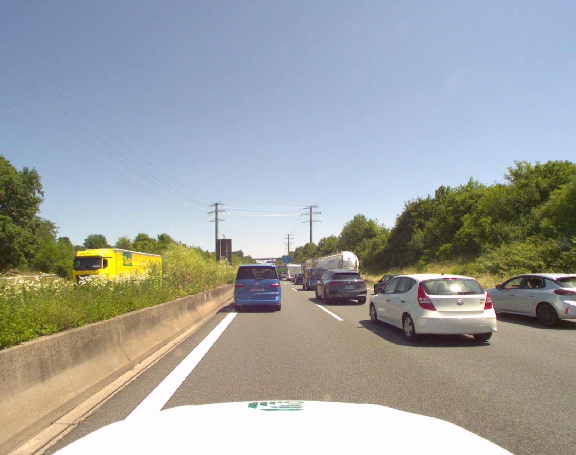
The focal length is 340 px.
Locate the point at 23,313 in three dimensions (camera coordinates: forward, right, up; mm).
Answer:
(3606, -2965, -948)

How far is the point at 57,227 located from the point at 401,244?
70.5 meters

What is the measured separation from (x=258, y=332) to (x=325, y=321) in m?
2.68

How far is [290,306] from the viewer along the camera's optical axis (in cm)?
1541

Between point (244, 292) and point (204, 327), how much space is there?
3.78 meters

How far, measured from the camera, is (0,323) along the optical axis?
315cm

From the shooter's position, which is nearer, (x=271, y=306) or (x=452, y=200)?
(x=271, y=306)

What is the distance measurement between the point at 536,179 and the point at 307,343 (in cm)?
3649

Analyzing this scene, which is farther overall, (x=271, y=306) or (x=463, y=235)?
(x=463, y=235)

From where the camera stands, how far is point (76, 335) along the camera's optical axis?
13.8ft

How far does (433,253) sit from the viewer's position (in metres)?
43.5

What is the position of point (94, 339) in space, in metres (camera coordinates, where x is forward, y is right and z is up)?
(4.60, -2.76, -1.58)

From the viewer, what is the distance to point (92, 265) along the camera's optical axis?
29511mm

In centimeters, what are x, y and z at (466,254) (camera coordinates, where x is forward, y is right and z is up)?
(3792, 1907, -301)

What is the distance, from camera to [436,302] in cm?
705

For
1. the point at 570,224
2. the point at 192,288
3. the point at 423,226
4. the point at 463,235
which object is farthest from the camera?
the point at 423,226

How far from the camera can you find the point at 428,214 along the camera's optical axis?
168 ft

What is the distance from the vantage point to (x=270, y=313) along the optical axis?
12.5 meters

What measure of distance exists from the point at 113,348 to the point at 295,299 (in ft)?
47.5

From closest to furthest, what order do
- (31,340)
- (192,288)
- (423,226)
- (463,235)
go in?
(31,340) → (192,288) → (463,235) → (423,226)

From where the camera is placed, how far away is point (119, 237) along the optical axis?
241ft

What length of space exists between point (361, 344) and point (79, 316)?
5189 mm

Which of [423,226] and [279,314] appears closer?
[279,314]
